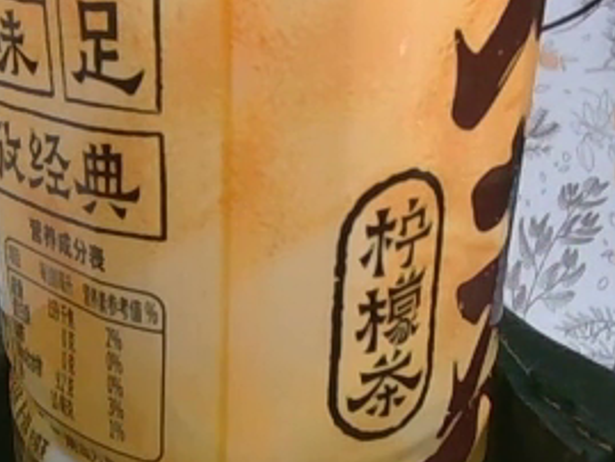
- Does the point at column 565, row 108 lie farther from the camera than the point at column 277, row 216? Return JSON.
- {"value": true}
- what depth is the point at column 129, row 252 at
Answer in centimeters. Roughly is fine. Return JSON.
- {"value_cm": 7}
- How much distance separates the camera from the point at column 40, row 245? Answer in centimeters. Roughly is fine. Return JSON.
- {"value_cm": 8}
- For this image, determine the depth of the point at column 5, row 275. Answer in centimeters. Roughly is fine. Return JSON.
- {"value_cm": 8}
